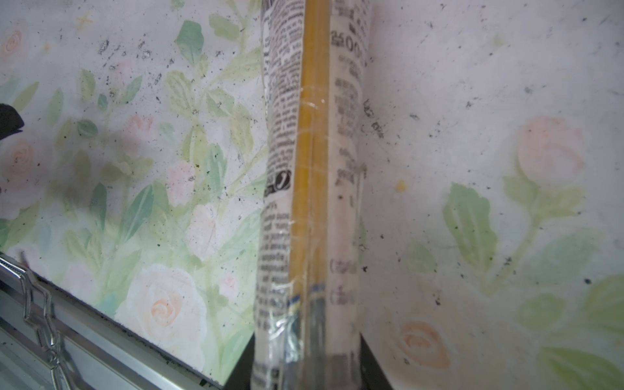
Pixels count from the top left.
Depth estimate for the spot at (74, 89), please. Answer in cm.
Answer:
25.6
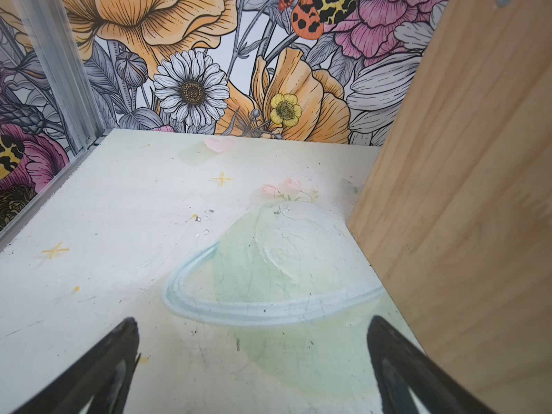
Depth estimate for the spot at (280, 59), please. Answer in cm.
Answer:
37.2
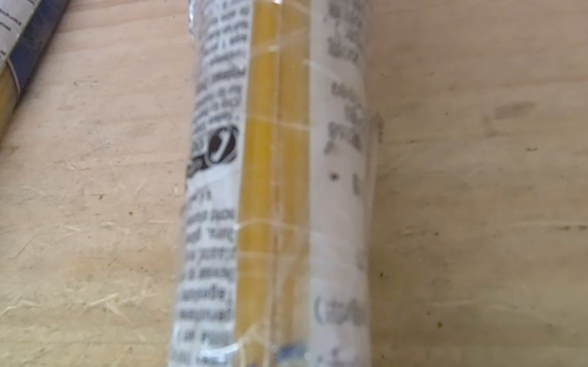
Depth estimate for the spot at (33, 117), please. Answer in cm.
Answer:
18.4
